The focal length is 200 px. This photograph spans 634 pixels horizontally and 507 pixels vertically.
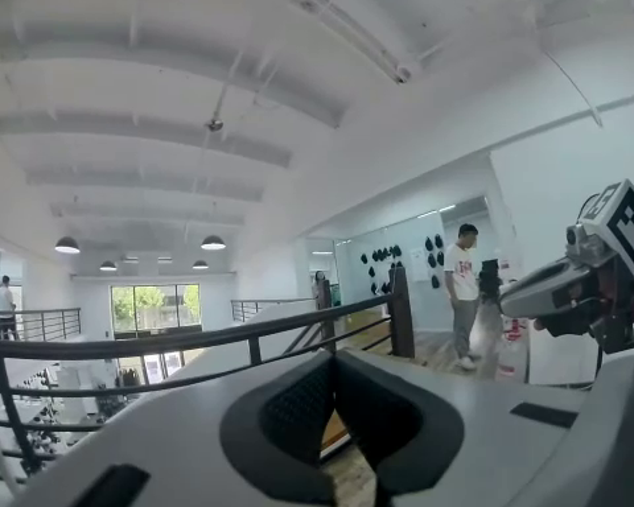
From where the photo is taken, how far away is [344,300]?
4.912 metres

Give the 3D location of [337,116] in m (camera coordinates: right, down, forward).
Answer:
(0.294, -2.142, 2.754)

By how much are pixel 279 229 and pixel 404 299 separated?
304.3 cm

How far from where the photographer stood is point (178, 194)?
4.232 metres

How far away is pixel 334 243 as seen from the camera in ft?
16.749

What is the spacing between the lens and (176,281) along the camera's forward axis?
5470mm

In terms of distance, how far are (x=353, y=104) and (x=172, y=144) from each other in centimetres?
309.1

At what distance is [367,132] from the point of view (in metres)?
2.377

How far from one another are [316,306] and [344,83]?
10.828 feet

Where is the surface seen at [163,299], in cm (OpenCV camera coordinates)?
(-505.9, 147.4, 563.8)

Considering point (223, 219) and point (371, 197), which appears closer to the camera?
point (371, 197)

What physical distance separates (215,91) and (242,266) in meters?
4.865

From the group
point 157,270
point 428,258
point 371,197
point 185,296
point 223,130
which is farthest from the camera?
point 185,296

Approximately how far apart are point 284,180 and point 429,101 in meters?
3.095

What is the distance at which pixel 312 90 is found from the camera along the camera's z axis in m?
2.279

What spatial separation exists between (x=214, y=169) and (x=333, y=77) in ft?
9.755

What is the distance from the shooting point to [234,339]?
98.0cm

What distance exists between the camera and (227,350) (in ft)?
7.151

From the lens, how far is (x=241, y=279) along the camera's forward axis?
244.41 inches

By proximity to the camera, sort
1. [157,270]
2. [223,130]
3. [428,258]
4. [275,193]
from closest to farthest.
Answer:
[223,130]
[428,258]
[275,193]
[157,270]

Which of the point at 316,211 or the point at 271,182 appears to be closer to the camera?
the point at 316,211

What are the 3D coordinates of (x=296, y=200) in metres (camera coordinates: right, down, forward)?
(-0.396, -1.023, 3.740)

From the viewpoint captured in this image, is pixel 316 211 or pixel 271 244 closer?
pixel 316 211
